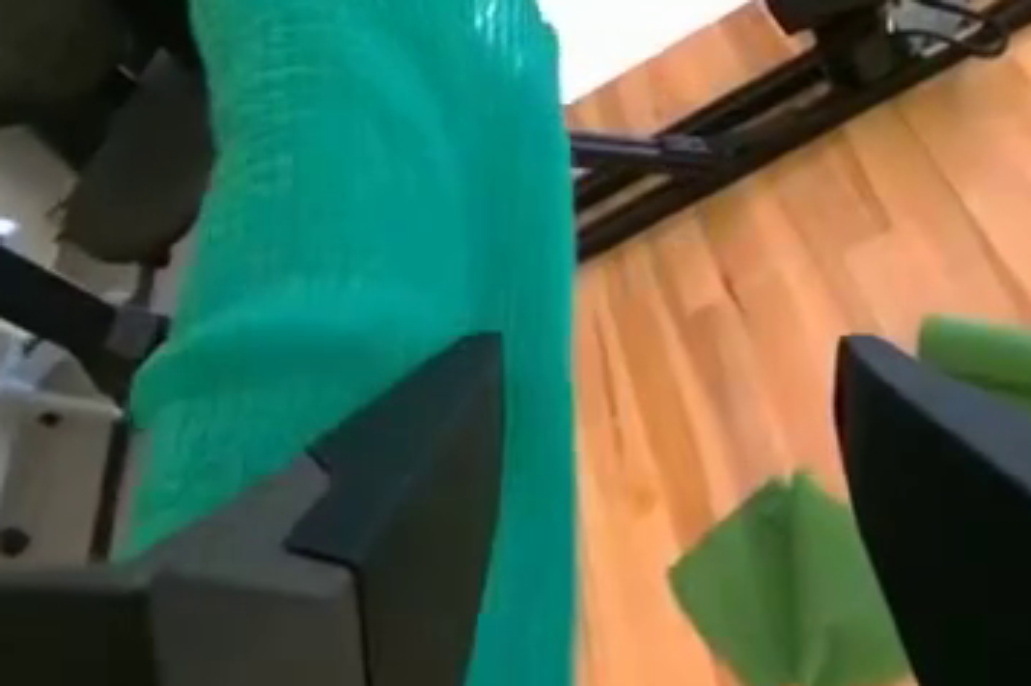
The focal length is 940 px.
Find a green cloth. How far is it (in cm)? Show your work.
Location: (386, 227)
Endpoints: (179, 303), (567, 311)
Span in the image = √((567 - 179)² + (311 - 303)²) = 388 px
Actual span ≈ 4.2 cm
Depth = focal length · actual span / span in the image = 940 · 4.2 / 388 = 10.2 cm
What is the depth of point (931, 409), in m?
0.082
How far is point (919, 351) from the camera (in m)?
0.562
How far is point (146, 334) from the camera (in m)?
0.753
